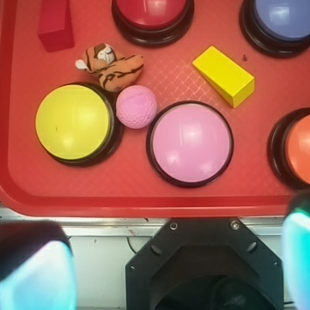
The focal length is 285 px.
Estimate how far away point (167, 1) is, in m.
0.271
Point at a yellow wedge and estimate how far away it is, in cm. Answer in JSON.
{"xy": [224, 75], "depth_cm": 28.5}
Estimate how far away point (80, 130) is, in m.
0.258
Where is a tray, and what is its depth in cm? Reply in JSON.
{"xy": [14, 175], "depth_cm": 28.3}
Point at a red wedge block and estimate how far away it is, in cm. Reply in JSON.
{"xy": [56, 21], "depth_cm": 28.1}
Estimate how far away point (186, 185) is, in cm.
26.7
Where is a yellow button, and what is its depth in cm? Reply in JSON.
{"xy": [74, 124], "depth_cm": 25.7}
